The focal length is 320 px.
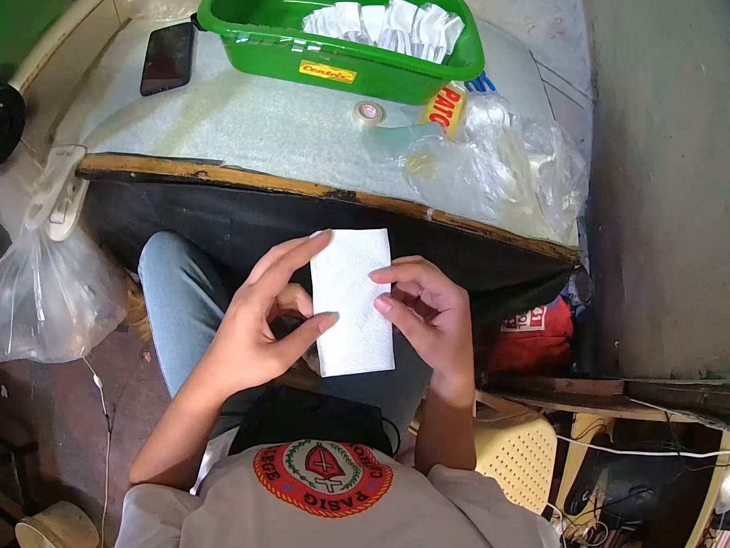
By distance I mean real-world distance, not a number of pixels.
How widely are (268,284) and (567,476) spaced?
3.116ft

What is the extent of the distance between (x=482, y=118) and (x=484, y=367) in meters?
1.015

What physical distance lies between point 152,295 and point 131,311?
612mm

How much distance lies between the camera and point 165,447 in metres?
0.241

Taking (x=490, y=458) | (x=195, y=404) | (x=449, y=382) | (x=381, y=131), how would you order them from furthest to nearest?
(x=490, y=458) → (x=381, y=131) → (x=449, y=382) → (x=195, y=404)

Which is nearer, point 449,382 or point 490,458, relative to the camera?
point 449,382

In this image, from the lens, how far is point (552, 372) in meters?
1.073

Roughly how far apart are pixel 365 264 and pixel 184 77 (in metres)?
0.401

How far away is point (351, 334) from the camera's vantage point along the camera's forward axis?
27.9 centimetres

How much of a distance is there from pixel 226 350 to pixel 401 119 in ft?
1.260

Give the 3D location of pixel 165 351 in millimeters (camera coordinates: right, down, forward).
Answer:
(-318, 123, 425)

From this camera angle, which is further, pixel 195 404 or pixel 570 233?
pixel 570 233

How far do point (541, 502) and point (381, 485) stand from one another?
602mm

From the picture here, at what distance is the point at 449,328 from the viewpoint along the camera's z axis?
0.277 meters

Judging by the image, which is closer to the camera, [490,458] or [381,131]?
[381,131]

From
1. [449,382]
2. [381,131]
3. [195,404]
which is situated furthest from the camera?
[381,131]

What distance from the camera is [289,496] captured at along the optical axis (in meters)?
0.220

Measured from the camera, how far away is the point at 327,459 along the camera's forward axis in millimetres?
292

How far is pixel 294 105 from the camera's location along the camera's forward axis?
1.280 ft

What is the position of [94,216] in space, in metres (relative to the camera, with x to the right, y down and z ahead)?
(-0.496, -0.113, 0.422)

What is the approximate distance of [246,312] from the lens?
231mm

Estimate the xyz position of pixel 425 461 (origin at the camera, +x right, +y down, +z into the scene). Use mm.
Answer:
(84, 244, 360)

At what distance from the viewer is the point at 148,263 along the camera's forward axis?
0.434 meters
